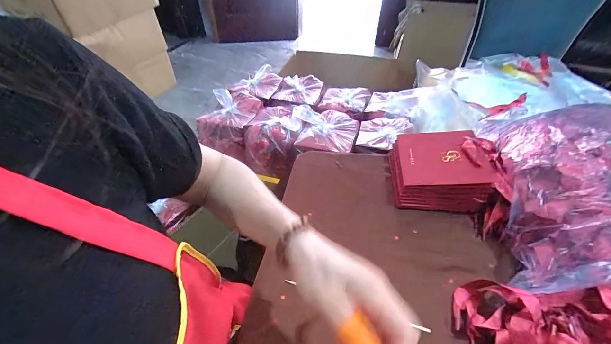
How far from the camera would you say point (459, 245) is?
16.55 inches

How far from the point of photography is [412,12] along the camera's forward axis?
238.2cm

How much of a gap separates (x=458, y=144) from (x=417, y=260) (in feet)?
0.740

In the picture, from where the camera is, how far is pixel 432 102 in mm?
752

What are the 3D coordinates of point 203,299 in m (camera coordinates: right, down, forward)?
(-0.105, 0.131, 0.272)

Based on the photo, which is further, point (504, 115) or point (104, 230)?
point (504, 115)

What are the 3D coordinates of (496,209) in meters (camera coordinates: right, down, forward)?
(0.307, 0.060, 0.427)

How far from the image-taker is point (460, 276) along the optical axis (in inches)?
15.31

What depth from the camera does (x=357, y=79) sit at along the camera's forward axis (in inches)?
55.52

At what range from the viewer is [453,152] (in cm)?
47.7

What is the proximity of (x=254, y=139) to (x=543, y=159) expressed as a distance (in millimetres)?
563

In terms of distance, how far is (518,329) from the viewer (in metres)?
0.307

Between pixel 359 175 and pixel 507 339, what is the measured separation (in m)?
0.328

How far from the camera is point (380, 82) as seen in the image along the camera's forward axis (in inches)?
55.44

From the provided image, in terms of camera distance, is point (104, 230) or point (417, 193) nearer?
point (104, 230)

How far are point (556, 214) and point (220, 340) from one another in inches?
17.93

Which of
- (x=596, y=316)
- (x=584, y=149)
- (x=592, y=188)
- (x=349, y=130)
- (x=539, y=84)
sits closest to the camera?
(x=596, y=316)

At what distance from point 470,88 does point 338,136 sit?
0.529 metres

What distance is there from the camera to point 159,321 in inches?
7.13

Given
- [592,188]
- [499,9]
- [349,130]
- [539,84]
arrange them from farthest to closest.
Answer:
1. [499,9]
2. [539,84]
3. [349,130]
4. [592,188]

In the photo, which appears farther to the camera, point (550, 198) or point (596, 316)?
point (550, 198)

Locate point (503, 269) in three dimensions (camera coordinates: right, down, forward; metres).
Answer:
(0.293, 0.145, 0.393)

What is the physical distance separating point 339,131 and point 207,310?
0.525 meters
